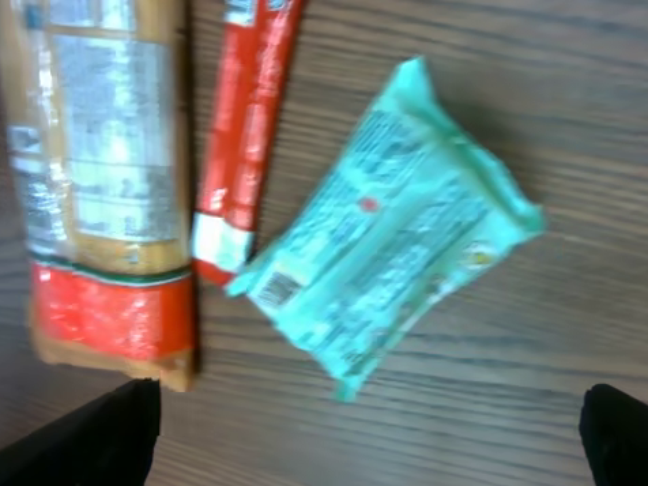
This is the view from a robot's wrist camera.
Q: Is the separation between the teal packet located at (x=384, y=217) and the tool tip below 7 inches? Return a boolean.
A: true
